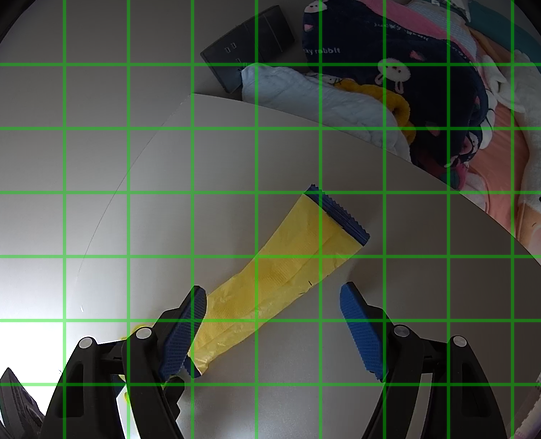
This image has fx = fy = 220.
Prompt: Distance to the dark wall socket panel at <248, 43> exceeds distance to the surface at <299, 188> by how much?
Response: 0.102 m

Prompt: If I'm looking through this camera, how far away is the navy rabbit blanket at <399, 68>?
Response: 0.193 m

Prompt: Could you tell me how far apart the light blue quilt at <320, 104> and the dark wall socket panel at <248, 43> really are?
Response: 0.166 m

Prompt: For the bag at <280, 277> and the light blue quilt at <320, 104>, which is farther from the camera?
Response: The light blue quilt

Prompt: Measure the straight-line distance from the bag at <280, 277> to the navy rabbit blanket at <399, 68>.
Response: 0.282 m

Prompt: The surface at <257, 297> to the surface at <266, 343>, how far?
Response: 0.038 m

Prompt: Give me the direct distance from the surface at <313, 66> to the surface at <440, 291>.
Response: 0.357 m

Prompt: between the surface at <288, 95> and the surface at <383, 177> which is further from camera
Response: The surface at <288, 95>

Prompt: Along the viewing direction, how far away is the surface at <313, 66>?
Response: 0.296 m

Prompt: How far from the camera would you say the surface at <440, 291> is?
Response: 0.098 m

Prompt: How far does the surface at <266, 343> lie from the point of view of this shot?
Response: 0.124 m

